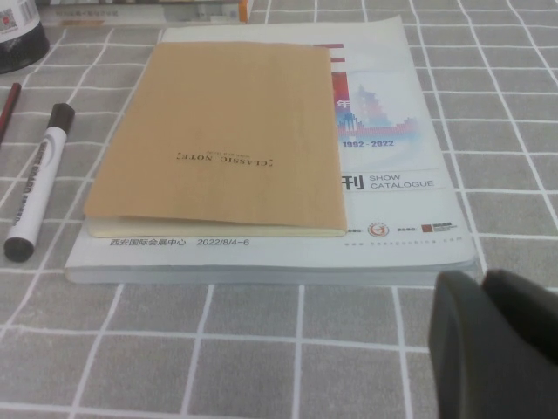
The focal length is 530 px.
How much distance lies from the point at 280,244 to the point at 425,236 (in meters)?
0.08

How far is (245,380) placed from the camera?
242mm

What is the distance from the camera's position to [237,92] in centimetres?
38.1

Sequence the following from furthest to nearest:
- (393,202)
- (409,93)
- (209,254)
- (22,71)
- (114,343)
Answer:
1. (22,71)
2. (409,93)
3. (393,202)
4. (209,254)
5. (114,343)

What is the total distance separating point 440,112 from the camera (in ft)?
1.32

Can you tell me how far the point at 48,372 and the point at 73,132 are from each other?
0.20 metres

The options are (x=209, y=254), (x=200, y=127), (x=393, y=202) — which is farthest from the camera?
(x=200, y=127)

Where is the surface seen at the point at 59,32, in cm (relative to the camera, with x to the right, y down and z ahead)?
(-20.8, -18.0, 52.2)

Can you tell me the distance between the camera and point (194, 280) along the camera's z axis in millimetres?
283

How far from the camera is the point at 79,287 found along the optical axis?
0.28 metres

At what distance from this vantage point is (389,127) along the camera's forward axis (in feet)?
1.21

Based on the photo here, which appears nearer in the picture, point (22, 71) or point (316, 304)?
point (316, 304)

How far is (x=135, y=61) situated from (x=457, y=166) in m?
0.29

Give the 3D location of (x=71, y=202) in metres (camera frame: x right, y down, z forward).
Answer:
(-0.127, -0.008, 0.335)

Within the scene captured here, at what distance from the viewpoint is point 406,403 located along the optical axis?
0.23m

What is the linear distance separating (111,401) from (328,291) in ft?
0.38

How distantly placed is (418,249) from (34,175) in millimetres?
238

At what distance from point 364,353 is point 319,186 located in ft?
0.34

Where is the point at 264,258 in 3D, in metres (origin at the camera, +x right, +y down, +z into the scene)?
(-0.004, 0.023, 0.279)

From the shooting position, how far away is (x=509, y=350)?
8.4 centimetres

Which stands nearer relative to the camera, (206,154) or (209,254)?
(209,254)

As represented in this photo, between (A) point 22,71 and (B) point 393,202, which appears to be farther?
(A) point 22,71

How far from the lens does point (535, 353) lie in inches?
3.30
